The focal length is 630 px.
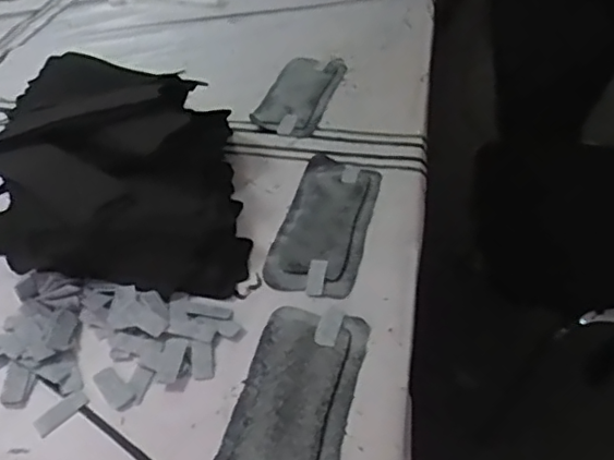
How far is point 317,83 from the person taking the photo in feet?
3.400

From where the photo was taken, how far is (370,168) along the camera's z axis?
0.843 meters

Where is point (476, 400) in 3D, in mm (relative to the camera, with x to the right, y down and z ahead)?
(421, 425, 1563)

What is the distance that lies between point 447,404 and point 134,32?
3.681 ft

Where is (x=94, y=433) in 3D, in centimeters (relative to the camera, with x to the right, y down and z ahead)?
(-18.2, 17.5, 54.8)

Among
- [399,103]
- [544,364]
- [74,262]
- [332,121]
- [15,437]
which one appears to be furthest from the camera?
[544,364]

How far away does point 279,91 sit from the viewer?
3.329ft

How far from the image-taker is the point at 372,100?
3.291 ft

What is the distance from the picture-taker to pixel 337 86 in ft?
3.369

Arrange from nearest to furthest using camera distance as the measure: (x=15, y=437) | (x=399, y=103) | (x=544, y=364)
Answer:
(x=15, y=437)
(x=399, y=103)
(x=544, y=364)

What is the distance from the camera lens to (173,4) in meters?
1.310

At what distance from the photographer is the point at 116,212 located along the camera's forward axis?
0.669 m

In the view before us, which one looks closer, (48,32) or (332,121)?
(332,121)

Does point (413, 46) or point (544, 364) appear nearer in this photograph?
point (413, 46)

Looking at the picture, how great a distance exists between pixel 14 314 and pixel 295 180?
0.368m

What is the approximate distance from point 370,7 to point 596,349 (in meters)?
0.909

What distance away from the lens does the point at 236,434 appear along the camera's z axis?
54.5 centimetres

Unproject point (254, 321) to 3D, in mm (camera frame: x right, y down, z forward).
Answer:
(-53, 92, 644)

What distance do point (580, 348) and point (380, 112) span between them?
815 mm

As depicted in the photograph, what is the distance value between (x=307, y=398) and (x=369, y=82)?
0.648 meters

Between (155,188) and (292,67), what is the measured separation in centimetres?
49.1

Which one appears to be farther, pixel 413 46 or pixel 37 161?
pixel 413 46

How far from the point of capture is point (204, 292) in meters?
0.667
